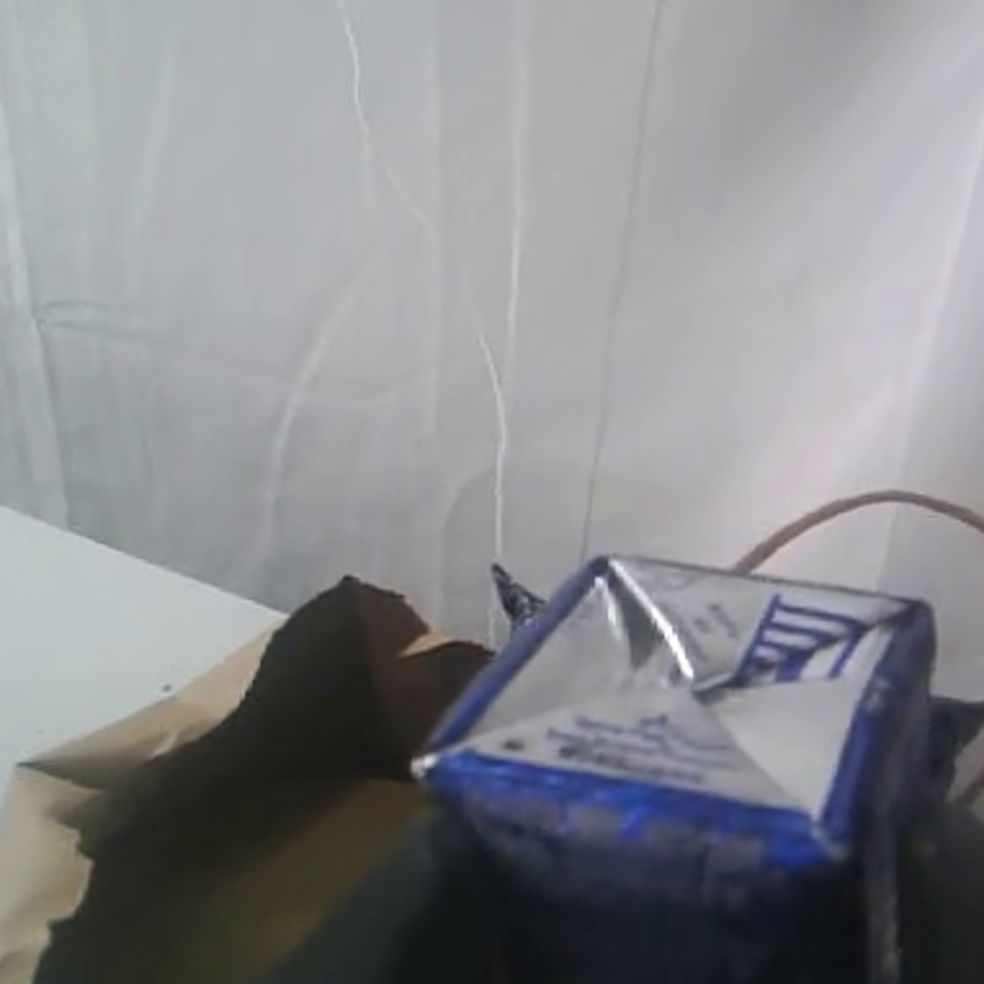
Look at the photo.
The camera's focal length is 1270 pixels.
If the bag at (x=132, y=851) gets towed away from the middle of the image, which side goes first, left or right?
left
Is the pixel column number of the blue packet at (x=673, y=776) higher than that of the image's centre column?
yes
